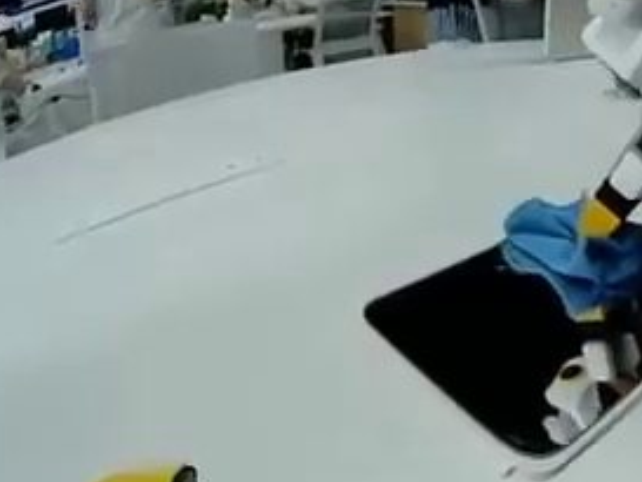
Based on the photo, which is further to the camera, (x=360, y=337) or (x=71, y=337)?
(x=71, y=337)

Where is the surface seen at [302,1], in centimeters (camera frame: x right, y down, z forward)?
(-24.2, -175.7, 342.3)

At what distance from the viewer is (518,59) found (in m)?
1.105

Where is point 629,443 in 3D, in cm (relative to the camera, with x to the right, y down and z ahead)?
(15.0, 10.4, 20.1)

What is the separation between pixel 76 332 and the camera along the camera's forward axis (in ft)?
1.262

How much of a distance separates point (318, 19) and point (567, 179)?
9.192 ft

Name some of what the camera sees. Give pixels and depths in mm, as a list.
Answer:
- thin pale strip (163, 198): 604 mm
- white worktop (175, 346): 345 mm
- blue cleaning cloth (582, 248): 306 mm

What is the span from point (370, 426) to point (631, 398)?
145 mm

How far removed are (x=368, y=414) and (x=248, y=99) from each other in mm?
893

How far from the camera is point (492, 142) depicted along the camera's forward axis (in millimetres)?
602

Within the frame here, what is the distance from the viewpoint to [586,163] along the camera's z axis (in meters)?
0.512

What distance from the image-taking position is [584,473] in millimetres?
195

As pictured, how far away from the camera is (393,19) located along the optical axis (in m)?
3.910

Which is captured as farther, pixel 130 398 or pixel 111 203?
pixel 111 203

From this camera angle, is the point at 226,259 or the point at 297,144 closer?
the point at 226,259

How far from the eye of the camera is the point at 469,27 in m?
1.565

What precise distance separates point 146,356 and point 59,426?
8.5cm

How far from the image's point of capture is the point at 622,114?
0.672 m
